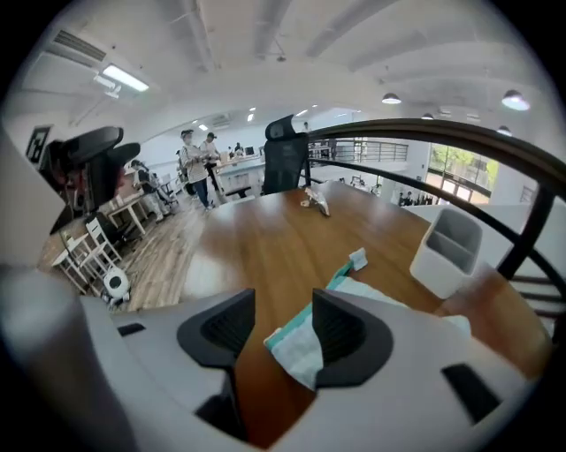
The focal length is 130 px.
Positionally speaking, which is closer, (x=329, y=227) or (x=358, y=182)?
(x=329, y=227)

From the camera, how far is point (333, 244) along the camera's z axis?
0.857 ft

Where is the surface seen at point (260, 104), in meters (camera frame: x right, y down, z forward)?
(-0.604, -3.123, 2.792)

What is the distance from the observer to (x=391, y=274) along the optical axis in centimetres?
17.4

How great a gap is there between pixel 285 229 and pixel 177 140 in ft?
19.046

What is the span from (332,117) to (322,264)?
6185 mm

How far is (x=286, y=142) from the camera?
2.983 ft

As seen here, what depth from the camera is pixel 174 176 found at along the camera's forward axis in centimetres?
338.7

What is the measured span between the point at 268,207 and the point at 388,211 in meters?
0.384

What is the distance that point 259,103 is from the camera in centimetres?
277.1

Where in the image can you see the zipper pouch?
(296, 350)

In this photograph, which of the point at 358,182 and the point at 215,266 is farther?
the point at 358,182

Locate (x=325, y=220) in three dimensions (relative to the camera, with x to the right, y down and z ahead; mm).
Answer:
(110, -6, 341)

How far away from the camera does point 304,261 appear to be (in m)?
0.234

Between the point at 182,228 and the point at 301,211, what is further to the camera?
the point at 182,228

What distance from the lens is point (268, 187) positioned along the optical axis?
3.903 ft

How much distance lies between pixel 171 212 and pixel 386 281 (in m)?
3.852

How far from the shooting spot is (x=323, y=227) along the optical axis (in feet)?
1.035
